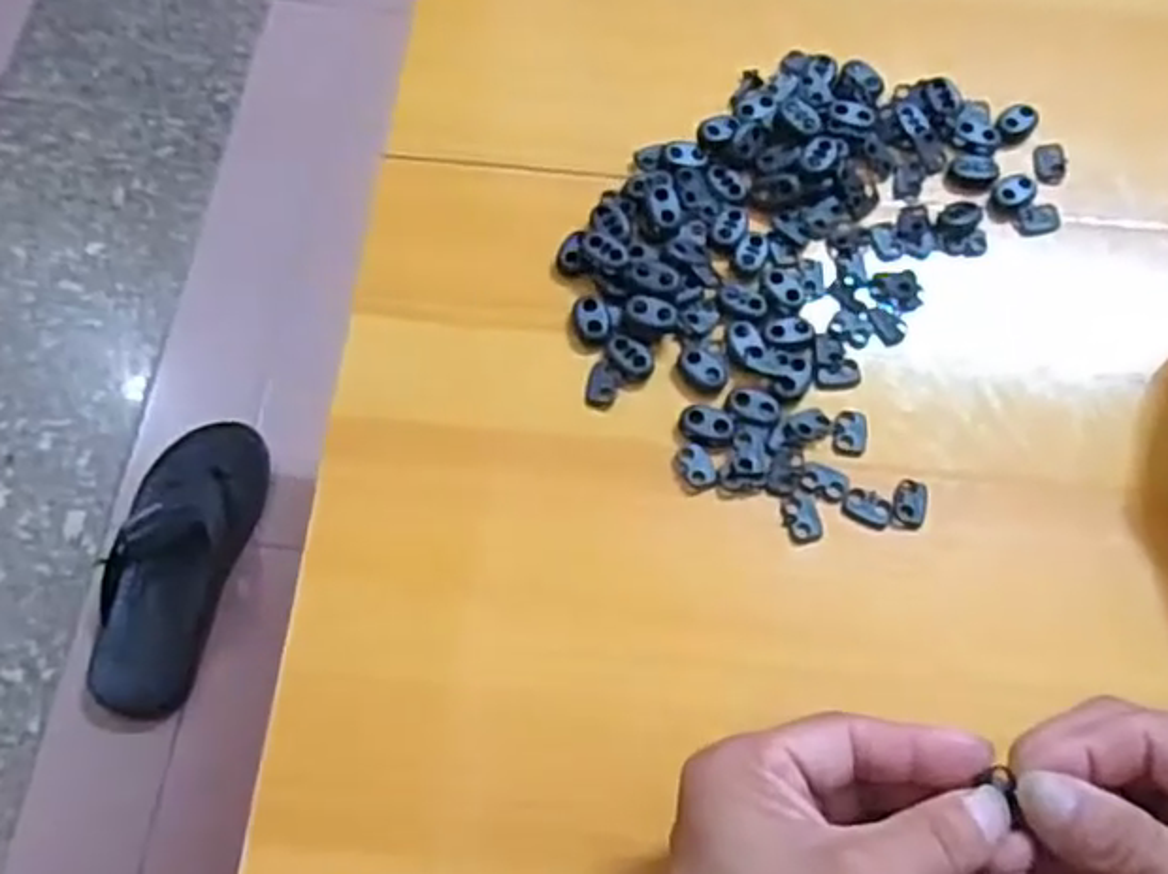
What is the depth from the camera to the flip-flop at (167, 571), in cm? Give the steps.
Edges: (232, 423), (114, 713)
True span parallel to the image plane ≈ 25.4 cm
Span in the image = √((232 - 114)² + (713 - 423)²) = 313 px
Focal length ≈ 1110 px
Depth = focal length · true span / span in the image = 1110 · 25.4 / 313 = 90.1 cm
